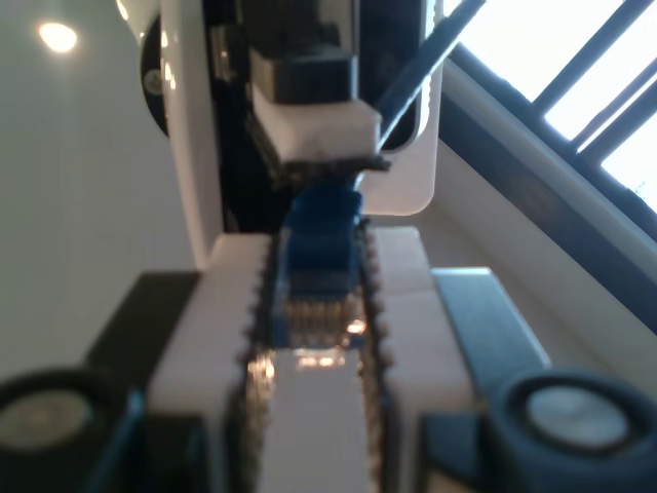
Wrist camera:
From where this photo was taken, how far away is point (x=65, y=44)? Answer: From the lens, point (x=65, y=44) is about 241.1 cm away.
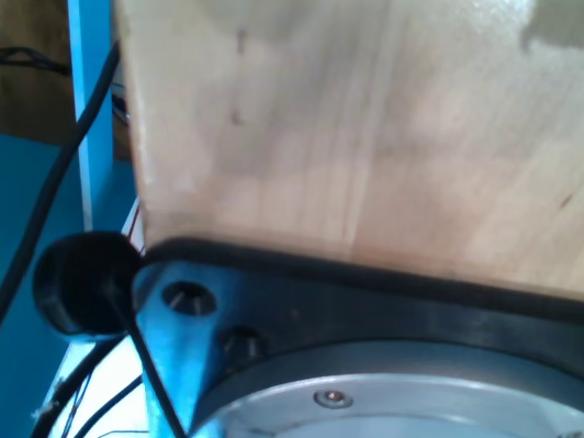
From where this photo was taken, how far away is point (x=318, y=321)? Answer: From the lens, point (x=318, y=321) is about 14.3 cm away.
